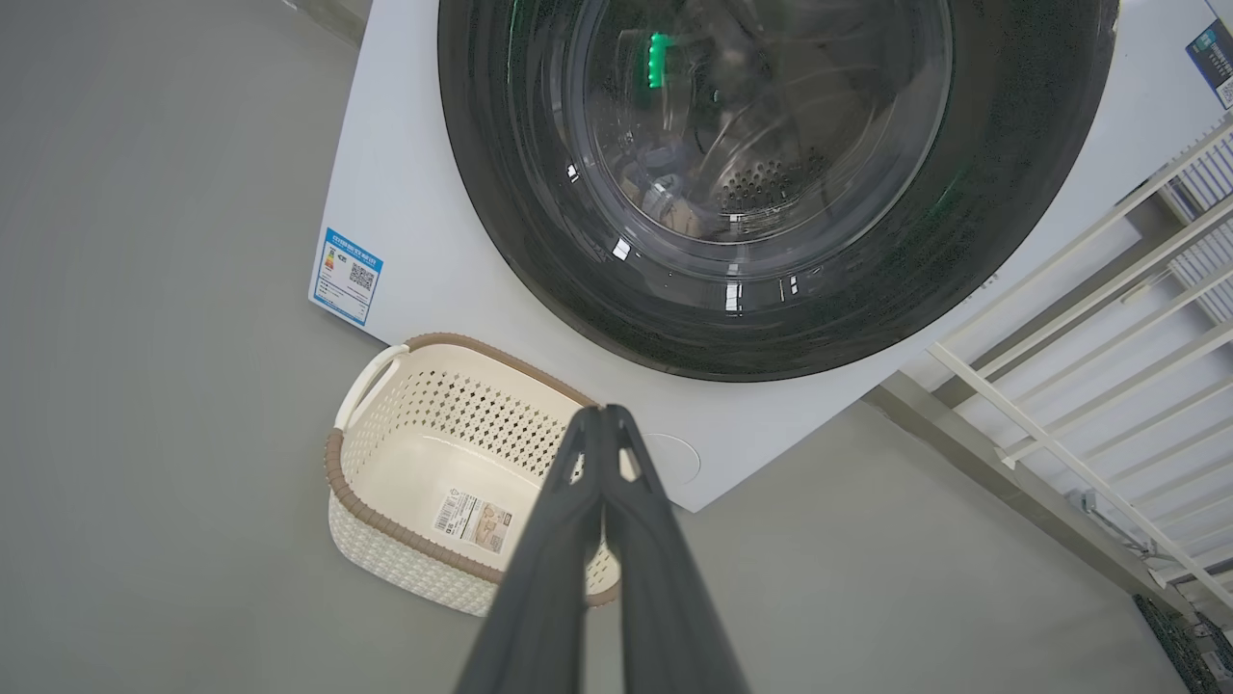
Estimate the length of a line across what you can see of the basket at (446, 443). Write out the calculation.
True size ≈ 23.1 cm
Edge pixels: (379, 576), (494, 349)
Size in pixels = √((494 − 379)² + (576 − 349)²) = 254 px
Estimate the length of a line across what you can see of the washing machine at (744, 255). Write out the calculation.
True size ≈ 70.8 cm
Edge pixels: (316, 255), (1049, 255)
Size in pixels = 1049 − 316 = 733 px
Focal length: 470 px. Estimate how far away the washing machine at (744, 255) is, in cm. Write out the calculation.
Depth = focal length × true size / size in pixels = 470 × 70.8 / 733 = 45.4 cm
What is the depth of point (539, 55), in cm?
35.8
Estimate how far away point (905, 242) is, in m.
0.374
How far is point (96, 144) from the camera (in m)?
0.549
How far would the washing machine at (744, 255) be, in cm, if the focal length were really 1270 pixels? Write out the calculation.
Depth = focal length × true size / size in pixels = 1270 × 70.8 / 733 = 122.7 cm
